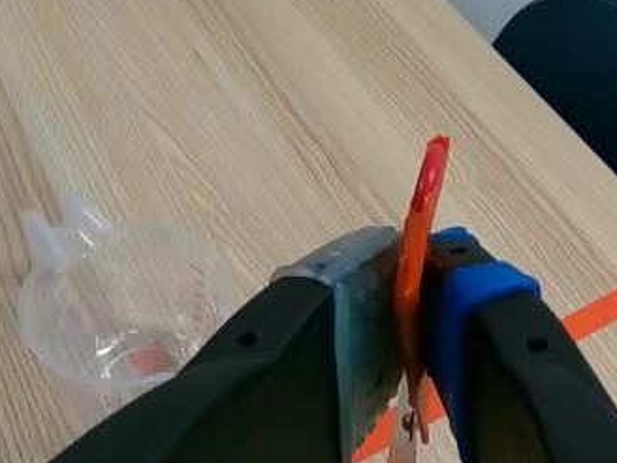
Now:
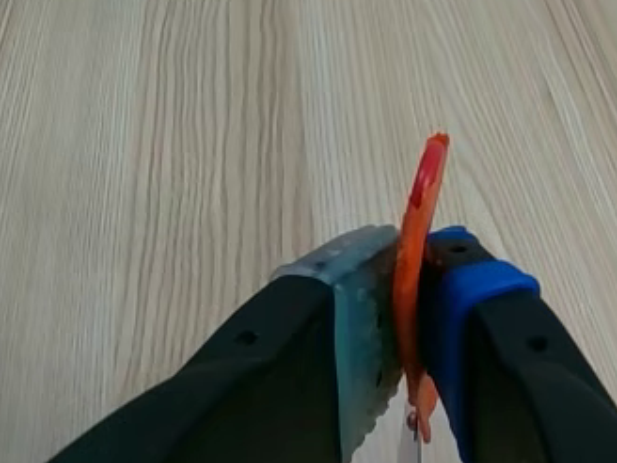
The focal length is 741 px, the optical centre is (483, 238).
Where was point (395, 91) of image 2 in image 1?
[80, 73]
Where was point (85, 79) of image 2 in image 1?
out of view
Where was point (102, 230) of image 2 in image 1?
out of view
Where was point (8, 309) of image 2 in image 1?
out of view
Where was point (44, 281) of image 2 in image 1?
out of view
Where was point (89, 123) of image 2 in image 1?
out of view
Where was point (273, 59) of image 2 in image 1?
out of view
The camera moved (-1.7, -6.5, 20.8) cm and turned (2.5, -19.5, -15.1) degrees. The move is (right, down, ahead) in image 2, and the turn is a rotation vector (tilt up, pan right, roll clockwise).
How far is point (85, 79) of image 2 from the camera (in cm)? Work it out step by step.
Same point in image 1: out of view, so can't triangulate
Depth ≈ 37.5 cm
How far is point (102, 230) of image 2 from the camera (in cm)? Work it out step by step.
Same point in image 1: out of view, so can't triangulate
Depth ≈ 32.2 cm
